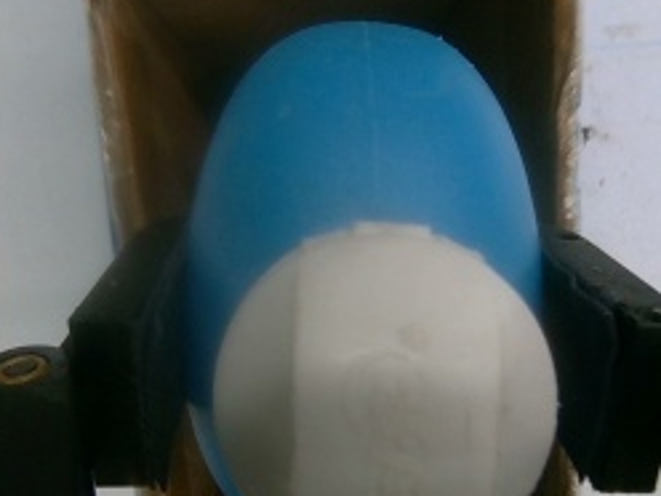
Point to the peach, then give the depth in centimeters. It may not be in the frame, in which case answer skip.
skip
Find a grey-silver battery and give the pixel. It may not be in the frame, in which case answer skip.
skip
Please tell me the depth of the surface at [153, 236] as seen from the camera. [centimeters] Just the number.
9.4
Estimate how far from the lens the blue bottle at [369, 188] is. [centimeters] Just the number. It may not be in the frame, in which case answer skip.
7.6
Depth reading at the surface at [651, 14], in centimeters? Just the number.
27.8
